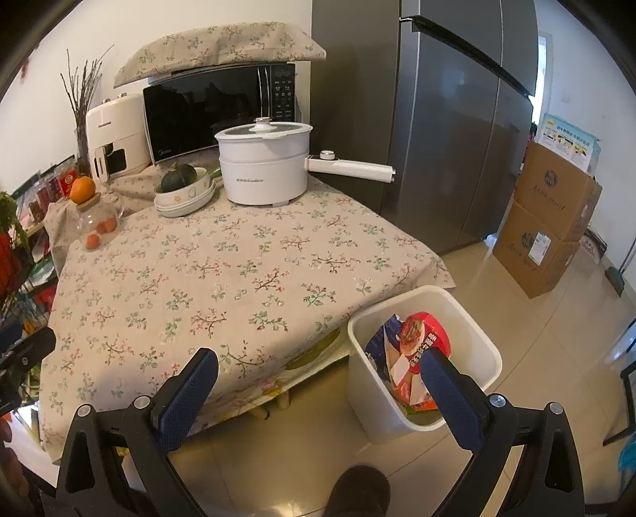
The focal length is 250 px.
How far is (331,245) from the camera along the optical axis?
17.36 inches

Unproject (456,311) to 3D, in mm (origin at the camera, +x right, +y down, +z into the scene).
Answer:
(257, 62, 406)

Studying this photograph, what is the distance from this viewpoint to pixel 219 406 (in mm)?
299

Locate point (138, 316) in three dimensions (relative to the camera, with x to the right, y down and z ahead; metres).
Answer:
(-0.283, 0.059, 0.302)

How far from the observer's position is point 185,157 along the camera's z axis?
0.591 metres

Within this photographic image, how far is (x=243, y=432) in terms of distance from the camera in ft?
1.496

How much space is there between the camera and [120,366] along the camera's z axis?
23.7cm

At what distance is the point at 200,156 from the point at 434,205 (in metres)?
0.741

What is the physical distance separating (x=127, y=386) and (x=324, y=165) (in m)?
0.565

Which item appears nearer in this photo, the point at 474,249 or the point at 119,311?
the point at 119,311

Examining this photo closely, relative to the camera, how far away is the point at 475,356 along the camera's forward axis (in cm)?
37.1

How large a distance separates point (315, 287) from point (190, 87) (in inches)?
25.01

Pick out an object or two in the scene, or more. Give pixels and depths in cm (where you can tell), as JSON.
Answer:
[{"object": "white trash bin", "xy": [475, 326], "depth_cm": 37.1}, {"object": "red instant-noodle cup", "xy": [423, 338], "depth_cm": 37.1}, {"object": "blue wrapper", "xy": [380, 350]}]

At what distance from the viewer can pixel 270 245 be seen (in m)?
0.436

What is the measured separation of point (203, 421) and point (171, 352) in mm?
132

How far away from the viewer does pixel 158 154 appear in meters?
0.517

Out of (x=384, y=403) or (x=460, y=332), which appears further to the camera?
(x=460, y=332)
